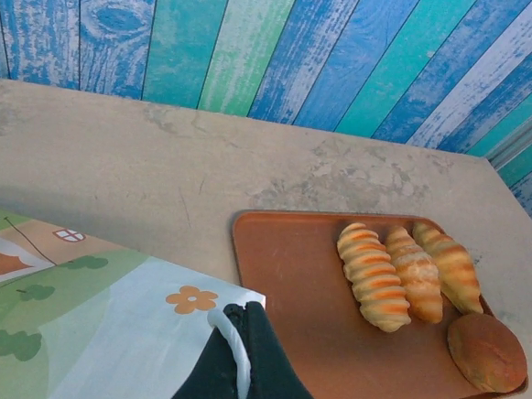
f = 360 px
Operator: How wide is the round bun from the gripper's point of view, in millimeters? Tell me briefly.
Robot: Around 84 mm, I'd say.
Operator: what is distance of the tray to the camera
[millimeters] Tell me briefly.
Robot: I'd say 407 mm.
